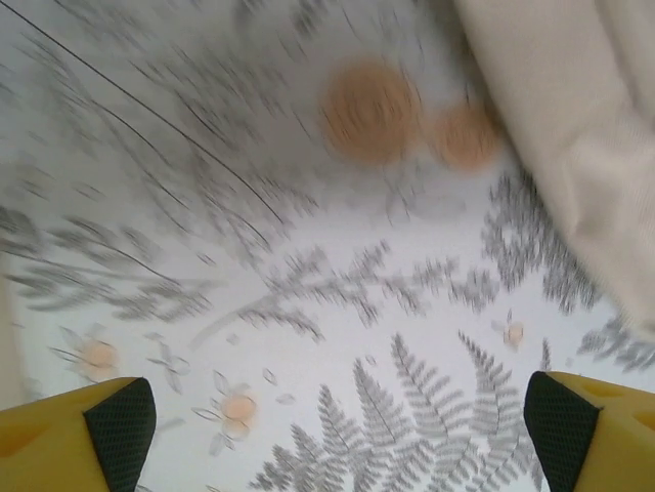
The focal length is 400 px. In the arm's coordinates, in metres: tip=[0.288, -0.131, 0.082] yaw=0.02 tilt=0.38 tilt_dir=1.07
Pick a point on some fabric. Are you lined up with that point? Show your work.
Fabric: pixel (338, 322)
Spot straight below the gripper: (304, 310)
Error right in the picture ≈ 0.014 m
Error up in the picture ≈ -0.005 m
Picture right, in the arm's axes = (cos(yaw), sin(yaw)) = (cos(0.02), sin(0.02)) = (1.000, 0.020)
Picture up, in the arm's axes = (-sin(yaw), cos(yaw)) = (-0.020, 1.000)
Move = error right × picture right + error up × picture up = 0.014 × (1.000, 0.020) + (-0.005) × (-0.020, 1.000) = (0.014, -0.005) m
Goal = tip + move = (0.288, -0.131) + (0.014, -0.005) = (0.302, -0.136) m
Distance to move = √(0.014² + (-0.005)²) = 0.015 m
Lined up (within 0.02 m)? 0.015 < 0.02, so yes
